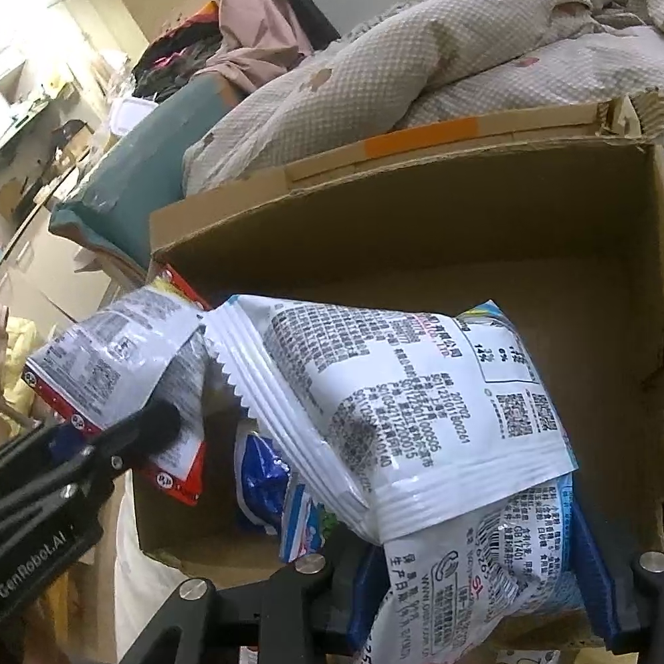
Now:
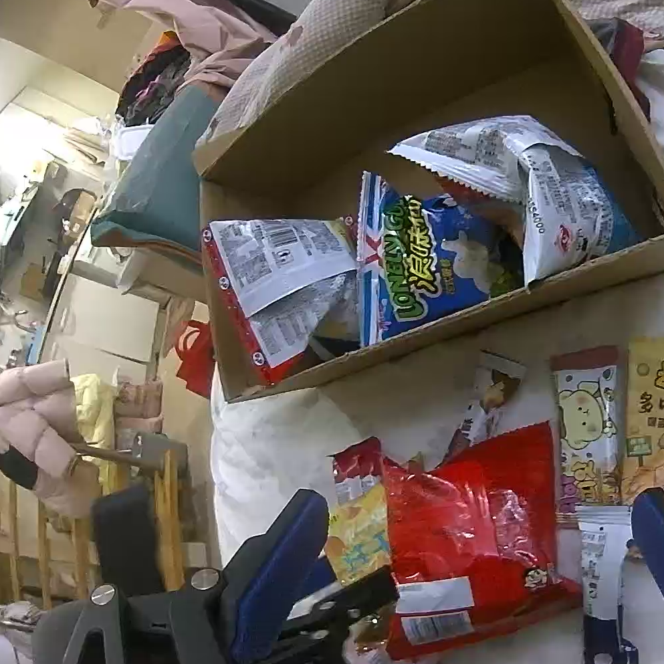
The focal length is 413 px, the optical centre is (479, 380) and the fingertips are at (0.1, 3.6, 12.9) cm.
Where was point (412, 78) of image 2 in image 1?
[435, 229]
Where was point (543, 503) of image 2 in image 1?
out of view
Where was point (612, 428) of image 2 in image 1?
out of view
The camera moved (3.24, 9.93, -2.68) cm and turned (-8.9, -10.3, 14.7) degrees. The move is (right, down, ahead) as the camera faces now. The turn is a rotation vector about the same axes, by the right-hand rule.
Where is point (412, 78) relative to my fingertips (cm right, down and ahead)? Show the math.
Match in image 1: (435, 229)
Lens distortion: too large to triangulate
Depth ≈ 22.1 cm
Right of the camera ≈ -4.6 cm
Down from the camera ≈ -20.4 cm
From the fingertips = (right, down, depth) − fingertips = (-4.6, -20.4, 22.1) − (0.1, 3.6, 12.9) = (-4.7, -24.0, 9.2) cm
Between the fingers? no
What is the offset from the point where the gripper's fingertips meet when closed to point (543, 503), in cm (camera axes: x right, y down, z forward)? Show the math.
Match in image 1: out of view, so can't triangulate
Depth ≈ 19.3 cm
Right of the camera ≈ 3.1 cm
Down from the camera ≈ 6.0 cm
From the fingertips = (right, down, depth) − fingertips = (3.1, 6.0, 19.3) − (0.1, 3.6, 12.9) = (3.0, 2.4, 6.4) cm
Between the fingers? no
